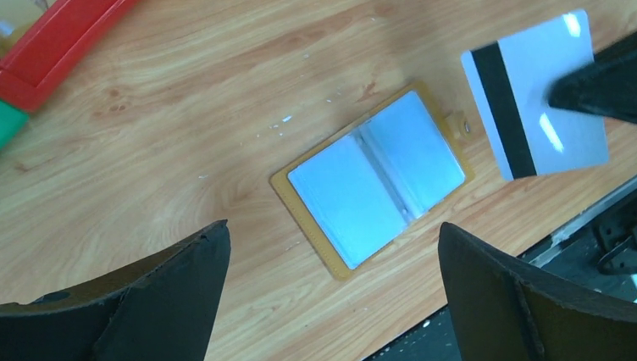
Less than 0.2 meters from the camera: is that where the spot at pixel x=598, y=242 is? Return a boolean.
false
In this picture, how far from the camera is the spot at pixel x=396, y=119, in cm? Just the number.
30.8
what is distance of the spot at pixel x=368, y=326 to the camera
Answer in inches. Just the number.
12.3
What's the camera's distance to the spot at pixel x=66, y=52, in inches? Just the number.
9.1
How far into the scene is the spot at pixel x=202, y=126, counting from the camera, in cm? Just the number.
28.3
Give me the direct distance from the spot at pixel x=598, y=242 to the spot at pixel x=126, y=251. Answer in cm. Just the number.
44.0
